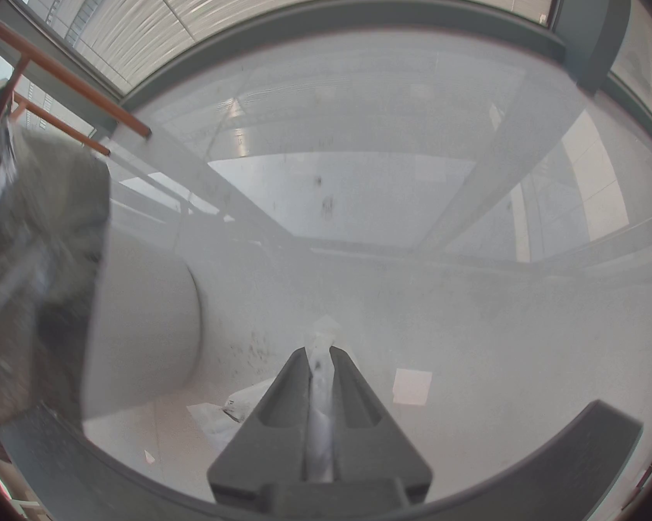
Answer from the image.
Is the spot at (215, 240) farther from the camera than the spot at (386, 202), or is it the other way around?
spot at (215, 240)

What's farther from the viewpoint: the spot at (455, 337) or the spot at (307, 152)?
spot at (307, 152)

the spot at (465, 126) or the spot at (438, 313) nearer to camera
spot at (438, 313)

